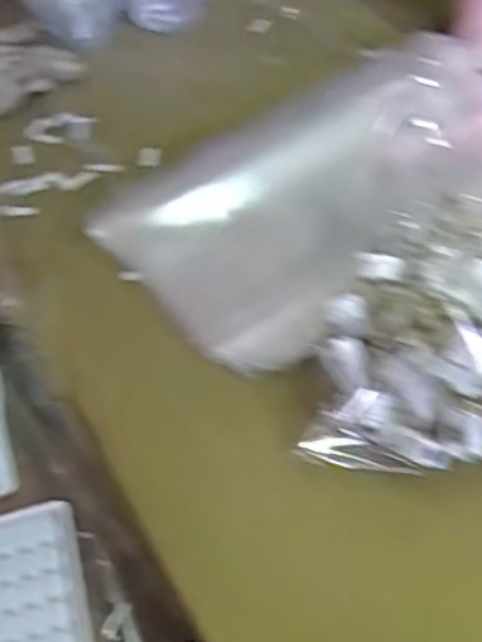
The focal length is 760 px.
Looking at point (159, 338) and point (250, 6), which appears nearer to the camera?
point (159, 338)

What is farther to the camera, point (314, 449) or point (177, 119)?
point (177, 119)

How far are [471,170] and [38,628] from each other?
43.0cm

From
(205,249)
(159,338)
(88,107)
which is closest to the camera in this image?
(159,338)

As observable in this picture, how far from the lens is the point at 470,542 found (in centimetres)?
36.9

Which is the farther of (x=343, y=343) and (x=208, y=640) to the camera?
(x=343, y=343)

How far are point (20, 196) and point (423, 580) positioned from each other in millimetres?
380

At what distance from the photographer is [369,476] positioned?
39.4 cm

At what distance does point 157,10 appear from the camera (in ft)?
2.330

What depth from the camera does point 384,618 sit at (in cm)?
35.1

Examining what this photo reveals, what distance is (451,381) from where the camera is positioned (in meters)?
0.381

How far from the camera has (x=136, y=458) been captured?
0.413 metres

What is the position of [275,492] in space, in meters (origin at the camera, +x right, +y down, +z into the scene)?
(0.018, 0.090, 0.400)

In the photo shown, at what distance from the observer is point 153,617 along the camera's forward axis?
0.392 meters

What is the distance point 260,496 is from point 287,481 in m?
0.016

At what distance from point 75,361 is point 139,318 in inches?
2.00

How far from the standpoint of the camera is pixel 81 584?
1.318 ft

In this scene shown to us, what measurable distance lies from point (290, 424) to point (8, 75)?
0.383 metres

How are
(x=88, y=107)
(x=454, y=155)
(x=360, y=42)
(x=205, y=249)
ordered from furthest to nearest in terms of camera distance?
1. (x=360, y=42)
2. (x=88, y=107)
3. (x=454, y=155)
4. (x=205, y=249)

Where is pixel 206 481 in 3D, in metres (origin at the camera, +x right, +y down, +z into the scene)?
(-0.019, 0.085, 0.406)

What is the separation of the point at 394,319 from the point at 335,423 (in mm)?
62

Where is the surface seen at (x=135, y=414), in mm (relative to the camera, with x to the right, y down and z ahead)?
(-60, 53, 428)

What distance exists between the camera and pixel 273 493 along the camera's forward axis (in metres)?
0.399
